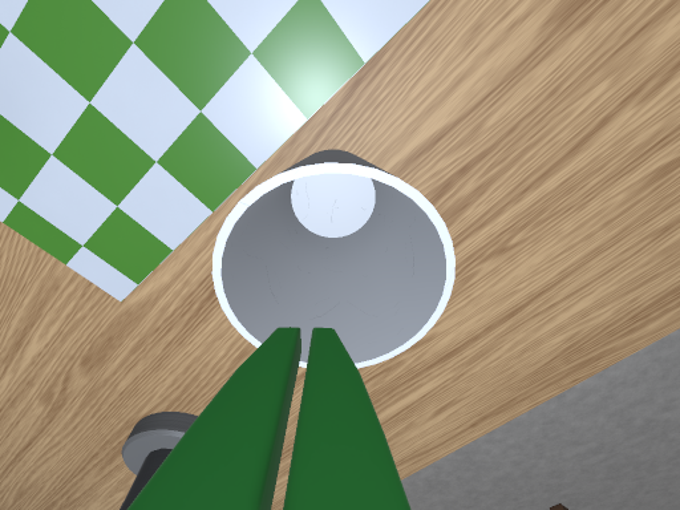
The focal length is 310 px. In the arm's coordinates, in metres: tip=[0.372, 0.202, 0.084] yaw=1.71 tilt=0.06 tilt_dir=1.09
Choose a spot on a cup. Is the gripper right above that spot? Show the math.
Cup: at (335, 258)
Going straight down, the gripper lands at: (321, 194)
Offset right in the picture ~ 0.009 m
Offset up in the picture ~ -0.033 m
Picture right, in the arm's axes = (cos(yaw), sin(yaw)) = (cos(1.71), sin(1.71)) = (-0.139, 0.990)
Picture up, in the arm's axes = (-sin(yaw), cos(yaw)) = (-0.990, -0.139)
Move = offset right * picture right + offset up * picture up = 0.009 * (-0.139, 0.990) + (-0.033) * (-0.990, -0.139) = (0.031, 0.013) m
Goal = tip + move = (0.372, 0.202) + (0.031, 0.013) = (0.403, 0.215) m
Distance to move = sqrt(0.031**2 + 0.013**2) = 0.034 m
Lined up (within 0.02 m)? 0.034 >= 0.02, so no
